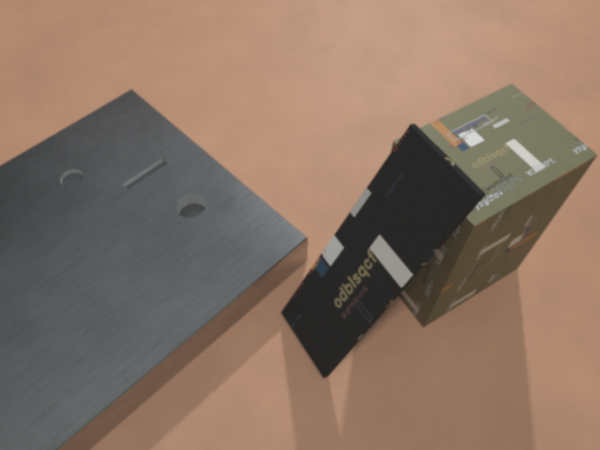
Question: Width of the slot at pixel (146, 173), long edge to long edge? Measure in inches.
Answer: 0.2 inches

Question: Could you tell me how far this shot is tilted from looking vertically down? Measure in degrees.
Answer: 34 degrees

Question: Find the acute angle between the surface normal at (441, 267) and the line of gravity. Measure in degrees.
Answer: 90 degrees

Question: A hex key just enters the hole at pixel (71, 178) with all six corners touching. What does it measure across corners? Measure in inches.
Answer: 0.5 inches

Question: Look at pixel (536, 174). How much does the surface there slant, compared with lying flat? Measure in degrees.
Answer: 0 degrees

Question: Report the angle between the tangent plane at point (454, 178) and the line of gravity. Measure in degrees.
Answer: 31 degrees

